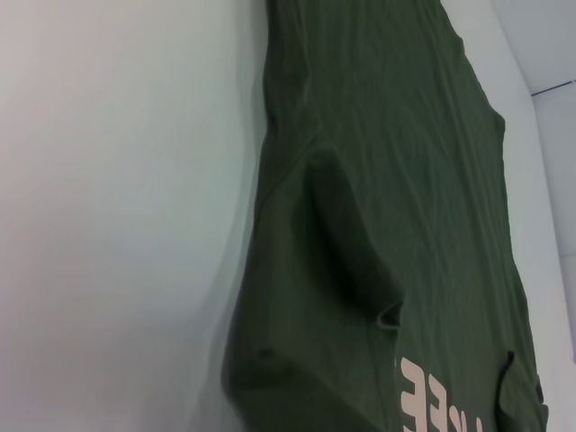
How far does the point at (560,201) sit from the point at (146,350)? (in mm) Format: JSON -> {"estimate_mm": 1013}
Tell me the distance from the viewpoint to the point at (330,287). (in mm) Format: JSON -> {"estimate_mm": 278}
distance from the point at (43,47) to the point at (110,346)? (in mm) Format: JSON -> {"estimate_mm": 96}
